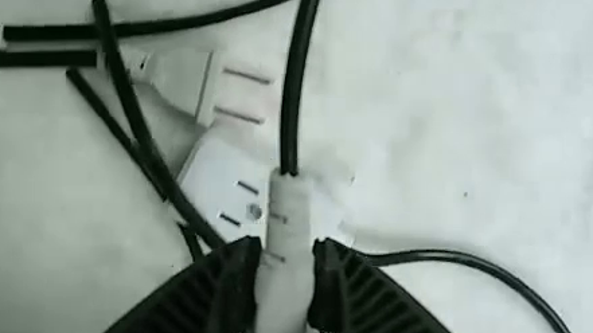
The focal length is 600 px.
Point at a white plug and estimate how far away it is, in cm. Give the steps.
Position in the image: (211, 87)
Opposite edges: (199, 124), (200, 50)
Apparent size = √((200 − 199)² + (124 − 50)²) = 74 px
Actual size ≈ 2.1 cm
Depth = focal length × actual size ÷ apparent size = 600 × 2.1 ÷ 74 = 17.0 cm
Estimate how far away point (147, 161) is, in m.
0.183
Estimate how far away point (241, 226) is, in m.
0.181
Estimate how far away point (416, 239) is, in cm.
19.9
